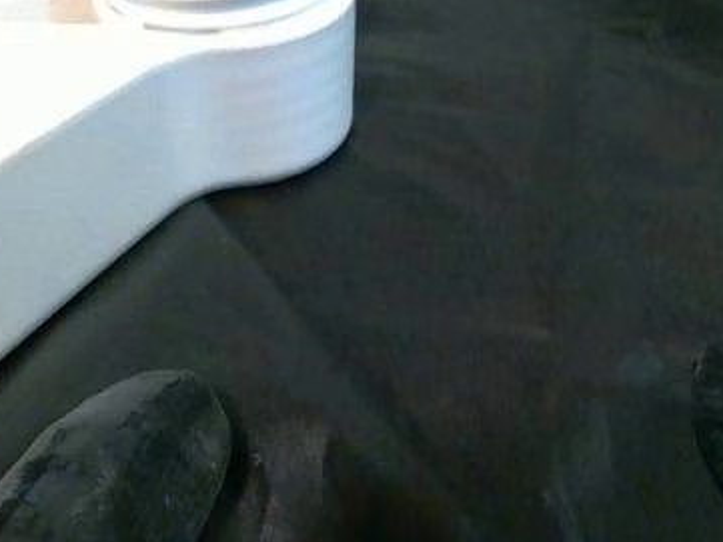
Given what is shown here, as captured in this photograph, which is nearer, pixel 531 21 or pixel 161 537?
pixel 161 537

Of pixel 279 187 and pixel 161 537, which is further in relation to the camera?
pixel 279 187

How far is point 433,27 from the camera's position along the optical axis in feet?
0.764

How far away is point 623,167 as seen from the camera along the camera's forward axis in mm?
172

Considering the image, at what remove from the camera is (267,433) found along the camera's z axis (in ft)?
0.386

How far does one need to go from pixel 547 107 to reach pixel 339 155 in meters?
0.055

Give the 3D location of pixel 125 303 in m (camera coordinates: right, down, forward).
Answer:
(-0.039, 0.005, 0.135)

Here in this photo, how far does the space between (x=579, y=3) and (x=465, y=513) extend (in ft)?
0.618

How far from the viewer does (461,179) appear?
0.556ft

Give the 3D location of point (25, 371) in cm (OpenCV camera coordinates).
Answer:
(-5.2, 1.5, 12.5)

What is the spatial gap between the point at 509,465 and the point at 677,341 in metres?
0.040

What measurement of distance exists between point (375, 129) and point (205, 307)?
0.068m

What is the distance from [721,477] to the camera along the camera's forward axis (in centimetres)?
9.0

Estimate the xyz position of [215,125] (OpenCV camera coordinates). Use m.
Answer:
(-0.027, -0.027, 0.153)

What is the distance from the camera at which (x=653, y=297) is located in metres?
0.140

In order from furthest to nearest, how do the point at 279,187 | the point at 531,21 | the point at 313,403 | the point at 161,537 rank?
the point at 531,21 → the point at 279,187 → the point at 313,403 → the point at 161,537

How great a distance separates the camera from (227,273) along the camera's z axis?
145mm

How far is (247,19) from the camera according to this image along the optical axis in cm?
14.6

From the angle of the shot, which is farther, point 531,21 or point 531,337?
point 531,21

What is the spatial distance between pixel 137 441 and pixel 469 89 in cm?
14.5

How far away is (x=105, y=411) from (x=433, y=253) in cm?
8.0

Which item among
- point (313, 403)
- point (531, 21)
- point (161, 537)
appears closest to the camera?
point (161, 537)

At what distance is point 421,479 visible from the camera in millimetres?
110
